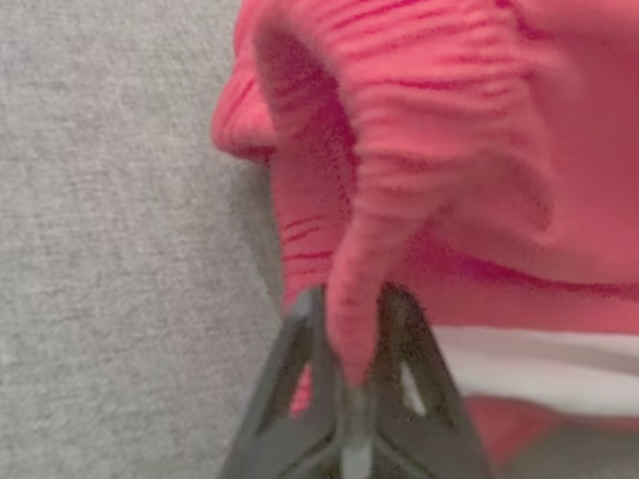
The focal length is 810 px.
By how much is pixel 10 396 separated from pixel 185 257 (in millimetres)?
38

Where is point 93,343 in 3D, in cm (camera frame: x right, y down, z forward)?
(-3.5, 1.6, 12.6)

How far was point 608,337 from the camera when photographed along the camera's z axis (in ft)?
0.434

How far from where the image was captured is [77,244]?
0.137 meters

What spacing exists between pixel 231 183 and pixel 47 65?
0.147 ft

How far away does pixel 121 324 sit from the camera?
130mm

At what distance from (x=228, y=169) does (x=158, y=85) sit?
0.088ft

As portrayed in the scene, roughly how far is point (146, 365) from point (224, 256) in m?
0.028

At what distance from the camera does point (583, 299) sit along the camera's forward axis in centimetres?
13.4

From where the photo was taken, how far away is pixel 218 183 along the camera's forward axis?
0.517 ft

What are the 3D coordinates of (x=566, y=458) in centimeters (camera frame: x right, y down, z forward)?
(4.4, 3.9, 14.3)

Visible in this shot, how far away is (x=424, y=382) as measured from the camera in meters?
0.089

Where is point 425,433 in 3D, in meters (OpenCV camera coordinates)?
(0.011, 0.020, 0.081)

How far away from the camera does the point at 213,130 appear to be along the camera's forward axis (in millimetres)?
156

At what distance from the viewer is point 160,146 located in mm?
159

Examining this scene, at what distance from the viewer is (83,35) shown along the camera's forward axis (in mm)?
175
